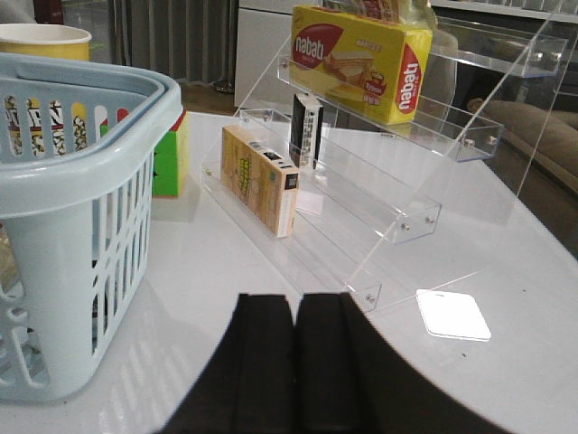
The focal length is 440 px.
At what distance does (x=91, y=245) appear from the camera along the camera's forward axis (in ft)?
0.85

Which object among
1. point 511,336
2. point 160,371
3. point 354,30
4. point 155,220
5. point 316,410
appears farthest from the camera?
point 155,220

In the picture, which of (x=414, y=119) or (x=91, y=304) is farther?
(x=414, y=119)

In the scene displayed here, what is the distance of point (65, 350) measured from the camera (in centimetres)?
27.9

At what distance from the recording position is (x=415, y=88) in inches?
17.87

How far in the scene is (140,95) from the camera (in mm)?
378

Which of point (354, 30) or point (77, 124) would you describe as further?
point (354, 30)

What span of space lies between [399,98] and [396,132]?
0.111 feet

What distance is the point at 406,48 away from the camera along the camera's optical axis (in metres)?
0.42

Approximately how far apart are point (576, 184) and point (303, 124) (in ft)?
2.93

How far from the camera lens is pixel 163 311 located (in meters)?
0.40

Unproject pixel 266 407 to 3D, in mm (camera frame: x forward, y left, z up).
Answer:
(75, 3, -34)

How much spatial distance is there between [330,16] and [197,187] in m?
0.28

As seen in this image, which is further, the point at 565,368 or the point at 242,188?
the point at 242,188

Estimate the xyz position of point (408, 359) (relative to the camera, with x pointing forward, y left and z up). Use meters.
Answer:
(0.376, -0.103, -0.128)

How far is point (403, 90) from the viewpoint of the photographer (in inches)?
17.55

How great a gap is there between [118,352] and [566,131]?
134.1 cm

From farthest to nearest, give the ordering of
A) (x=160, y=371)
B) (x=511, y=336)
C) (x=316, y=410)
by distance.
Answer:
(x=511, y=336) → (x=160, y=371) → (x=316, y=410)

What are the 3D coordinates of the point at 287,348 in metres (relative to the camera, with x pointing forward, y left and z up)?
(0.092, 0.000, -0.029)

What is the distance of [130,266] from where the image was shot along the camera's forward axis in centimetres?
36.2

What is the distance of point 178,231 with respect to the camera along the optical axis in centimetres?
51.2

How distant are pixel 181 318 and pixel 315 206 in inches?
10.44

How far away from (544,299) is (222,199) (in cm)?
38.8
